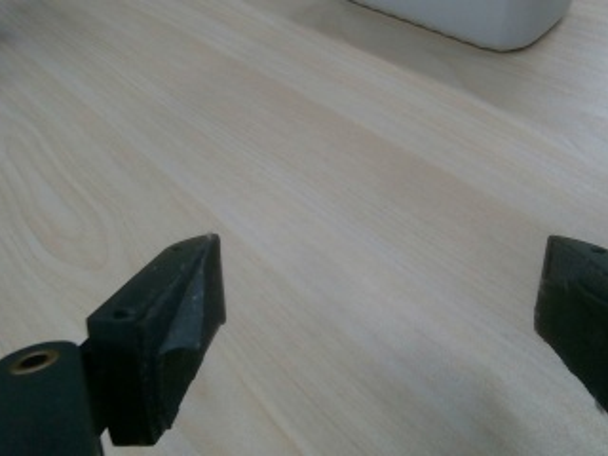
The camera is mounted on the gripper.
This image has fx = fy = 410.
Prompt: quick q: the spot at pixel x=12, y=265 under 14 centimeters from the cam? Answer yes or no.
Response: no

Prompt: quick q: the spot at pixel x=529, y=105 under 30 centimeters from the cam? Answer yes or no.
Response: yes

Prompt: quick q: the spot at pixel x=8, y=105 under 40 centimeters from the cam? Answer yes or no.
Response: yes

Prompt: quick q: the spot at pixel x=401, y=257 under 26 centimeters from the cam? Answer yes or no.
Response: yes

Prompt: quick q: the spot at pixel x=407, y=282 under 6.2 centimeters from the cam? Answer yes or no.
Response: no

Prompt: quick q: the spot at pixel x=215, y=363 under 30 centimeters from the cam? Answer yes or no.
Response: yes

